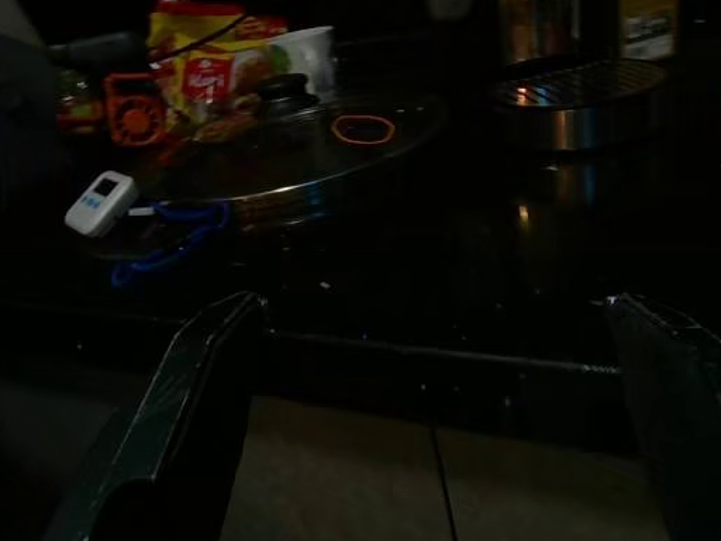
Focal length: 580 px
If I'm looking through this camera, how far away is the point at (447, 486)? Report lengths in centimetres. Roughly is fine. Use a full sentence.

The point at (447, 486) has a depth from the camera of 31 centimetres.

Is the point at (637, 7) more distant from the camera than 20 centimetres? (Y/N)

Y.

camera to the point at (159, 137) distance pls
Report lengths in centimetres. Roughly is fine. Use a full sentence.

The camera is separated from the point at (159, 137) by 62 centimetres.

